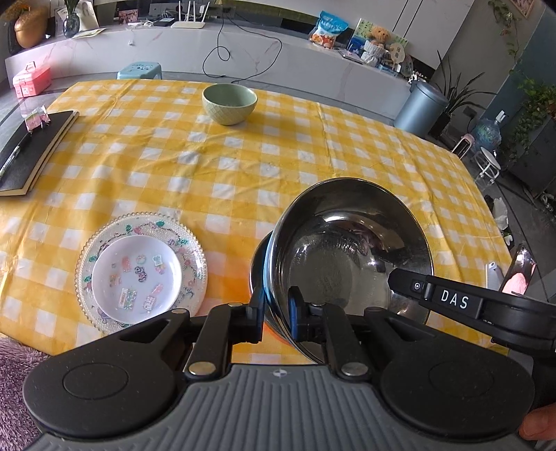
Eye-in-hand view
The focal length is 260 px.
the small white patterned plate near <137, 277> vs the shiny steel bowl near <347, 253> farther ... the small white patterned plate
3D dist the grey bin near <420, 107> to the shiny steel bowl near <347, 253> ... 1.603 meters
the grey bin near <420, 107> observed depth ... 1.306 meters
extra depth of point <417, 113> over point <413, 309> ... 1.191 meters
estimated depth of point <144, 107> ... 0.407 meters
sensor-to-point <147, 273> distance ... 0.235 meters
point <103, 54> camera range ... 1.042 meters
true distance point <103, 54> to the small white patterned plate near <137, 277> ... 1.697 meters
